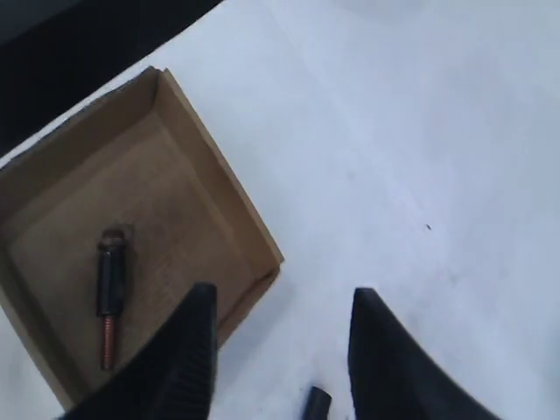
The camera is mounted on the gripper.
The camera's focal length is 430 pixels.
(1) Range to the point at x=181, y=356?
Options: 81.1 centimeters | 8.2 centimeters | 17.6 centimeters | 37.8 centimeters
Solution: 8.2 centimeters
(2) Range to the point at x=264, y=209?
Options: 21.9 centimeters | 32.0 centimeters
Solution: 32.0 centimeters
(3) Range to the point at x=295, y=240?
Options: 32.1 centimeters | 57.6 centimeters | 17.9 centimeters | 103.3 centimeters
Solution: 32.1 centimeters
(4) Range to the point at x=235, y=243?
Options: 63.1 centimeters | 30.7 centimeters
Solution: 30.7 centimeters
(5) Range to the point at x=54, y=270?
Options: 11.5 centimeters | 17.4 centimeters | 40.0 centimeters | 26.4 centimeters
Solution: 26.4 centimeters
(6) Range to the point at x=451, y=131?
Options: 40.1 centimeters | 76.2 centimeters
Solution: 40.1 centimeters
